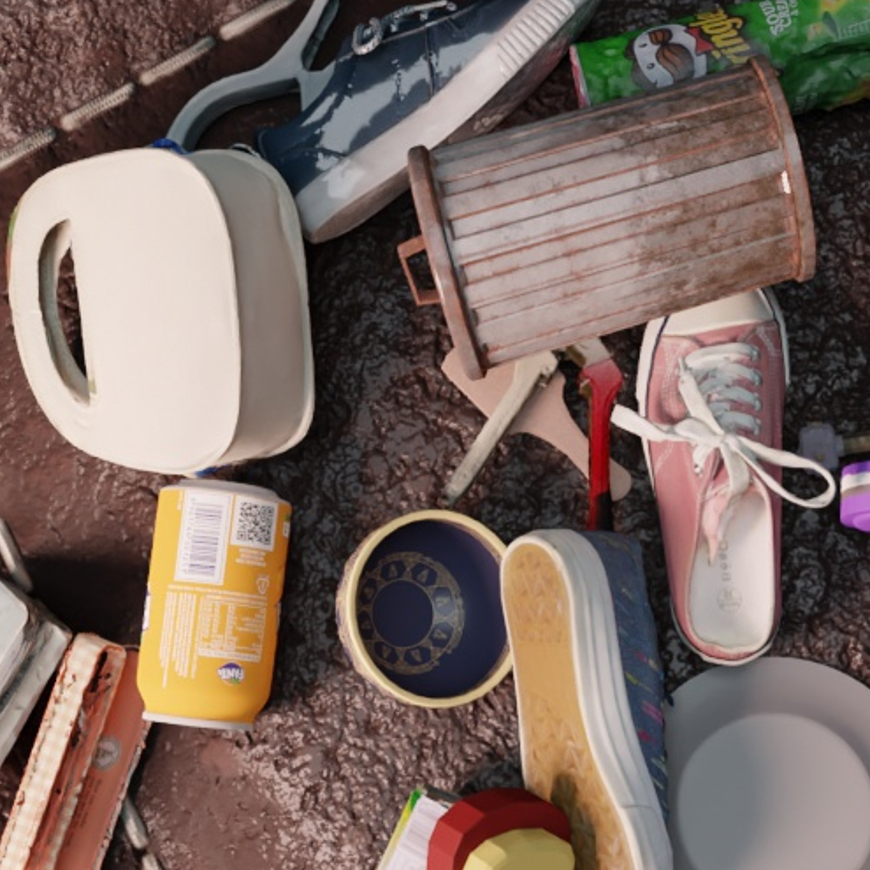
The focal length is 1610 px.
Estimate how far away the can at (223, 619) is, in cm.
95.9
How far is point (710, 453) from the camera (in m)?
0.865
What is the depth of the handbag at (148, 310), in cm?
95.8
